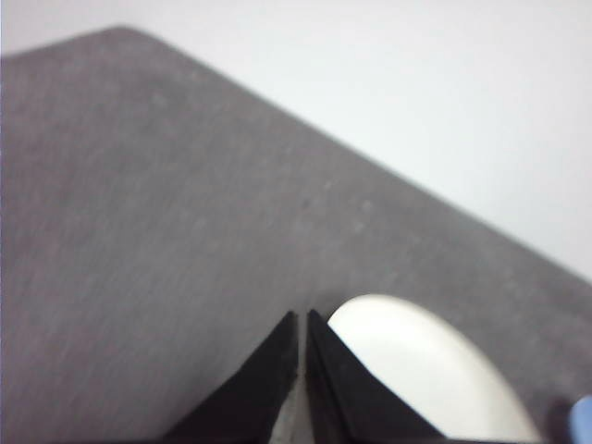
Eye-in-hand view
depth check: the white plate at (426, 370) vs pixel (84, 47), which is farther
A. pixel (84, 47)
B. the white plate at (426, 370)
A
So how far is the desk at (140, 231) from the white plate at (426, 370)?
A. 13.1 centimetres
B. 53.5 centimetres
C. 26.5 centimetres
C
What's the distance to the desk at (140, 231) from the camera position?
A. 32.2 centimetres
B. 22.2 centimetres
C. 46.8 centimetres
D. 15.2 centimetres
A
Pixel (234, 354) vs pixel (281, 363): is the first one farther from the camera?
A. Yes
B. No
A
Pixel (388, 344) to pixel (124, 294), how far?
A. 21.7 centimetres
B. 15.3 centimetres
A
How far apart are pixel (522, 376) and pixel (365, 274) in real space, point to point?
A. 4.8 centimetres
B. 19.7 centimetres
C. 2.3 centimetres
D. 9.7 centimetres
B
